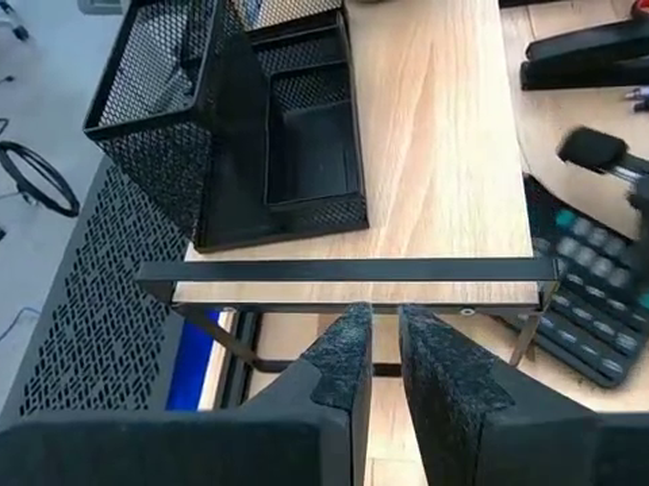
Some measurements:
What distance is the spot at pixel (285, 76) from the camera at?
301 millimetres

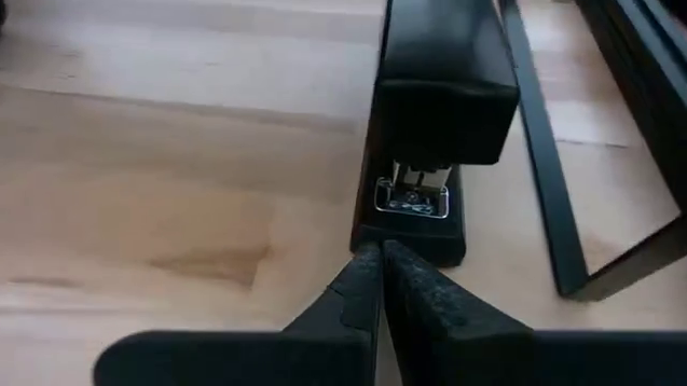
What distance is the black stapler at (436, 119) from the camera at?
84 millimetres

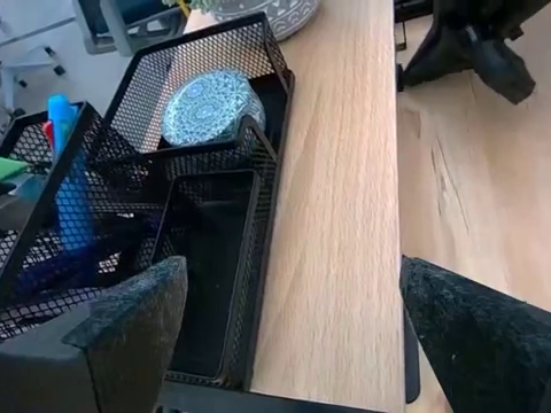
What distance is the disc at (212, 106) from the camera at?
220 millimetres

